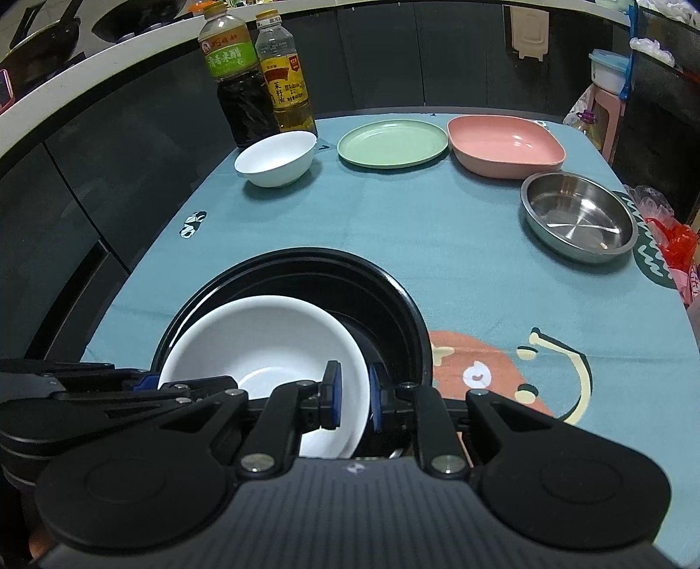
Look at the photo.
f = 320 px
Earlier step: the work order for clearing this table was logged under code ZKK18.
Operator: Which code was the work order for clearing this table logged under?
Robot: The work order was logged under code ZKK18.
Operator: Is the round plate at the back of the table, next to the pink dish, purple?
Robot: No, the round plate next to the pink dish is light green.
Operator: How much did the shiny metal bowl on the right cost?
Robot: Can't tell from the photo.
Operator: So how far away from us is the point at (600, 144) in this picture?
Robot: Around 90.5 cm.
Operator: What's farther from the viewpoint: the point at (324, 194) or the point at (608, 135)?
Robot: The point at (608, 135).
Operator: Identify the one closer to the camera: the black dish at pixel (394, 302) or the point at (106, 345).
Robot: The black dish at pixel (394, 302).
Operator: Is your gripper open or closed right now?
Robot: It is mostly closed, with only a narrow gap between the jaws.
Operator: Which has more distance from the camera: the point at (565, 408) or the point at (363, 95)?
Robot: The point at (363, 95).
